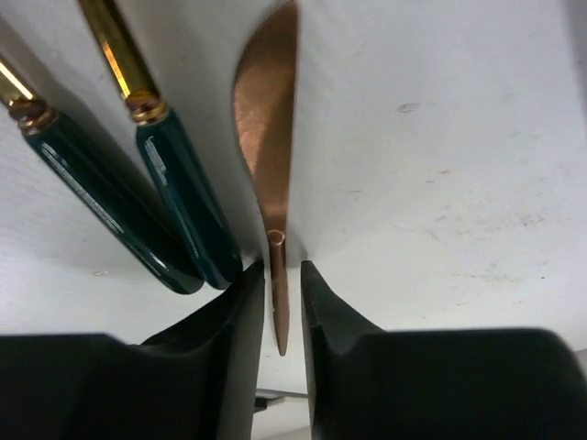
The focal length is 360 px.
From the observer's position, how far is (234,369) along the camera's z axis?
0.221 feet

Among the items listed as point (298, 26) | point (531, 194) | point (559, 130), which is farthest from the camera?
point (531, 194)

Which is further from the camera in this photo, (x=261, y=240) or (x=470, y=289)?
(x=470, y=289)

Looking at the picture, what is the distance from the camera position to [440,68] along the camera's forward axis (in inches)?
3.42

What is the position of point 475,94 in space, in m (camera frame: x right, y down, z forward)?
(0.047, -0.034, 0.094)

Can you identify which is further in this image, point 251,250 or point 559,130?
point 251,250

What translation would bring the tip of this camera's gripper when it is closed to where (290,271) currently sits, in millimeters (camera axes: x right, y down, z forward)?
(3, 2, 9)

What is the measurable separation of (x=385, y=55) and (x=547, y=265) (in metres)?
0.172

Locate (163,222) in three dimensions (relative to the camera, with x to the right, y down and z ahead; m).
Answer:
(-0.040, 0.000, 0.111)

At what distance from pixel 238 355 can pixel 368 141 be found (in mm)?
67

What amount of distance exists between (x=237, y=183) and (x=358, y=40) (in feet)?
0.168

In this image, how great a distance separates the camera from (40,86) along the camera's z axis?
78 millimetres

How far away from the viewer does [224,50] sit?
0.077 m

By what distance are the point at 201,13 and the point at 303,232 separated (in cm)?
8.3

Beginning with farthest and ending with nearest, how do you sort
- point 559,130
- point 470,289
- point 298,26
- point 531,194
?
point 470,289, point 531,194, point 559,130, point 298,26

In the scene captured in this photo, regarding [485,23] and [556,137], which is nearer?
[485,23]

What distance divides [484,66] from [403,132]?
0.082ft

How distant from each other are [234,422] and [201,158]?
6.4 cm

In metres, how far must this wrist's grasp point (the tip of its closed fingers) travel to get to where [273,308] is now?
0.039

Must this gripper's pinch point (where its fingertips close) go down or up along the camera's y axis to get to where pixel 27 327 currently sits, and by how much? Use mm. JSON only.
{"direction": "down", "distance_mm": 33}

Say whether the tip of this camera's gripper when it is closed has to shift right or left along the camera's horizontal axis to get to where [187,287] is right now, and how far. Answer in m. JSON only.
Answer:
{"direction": "left", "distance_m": 0.031}

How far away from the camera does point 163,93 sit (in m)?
0.083

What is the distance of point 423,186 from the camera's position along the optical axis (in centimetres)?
12.4

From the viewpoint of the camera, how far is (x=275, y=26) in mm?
73

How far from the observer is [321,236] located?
142mm

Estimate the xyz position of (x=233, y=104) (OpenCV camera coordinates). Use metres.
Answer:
(-0.015, -0.028, 0.087)

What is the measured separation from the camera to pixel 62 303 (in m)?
0.162
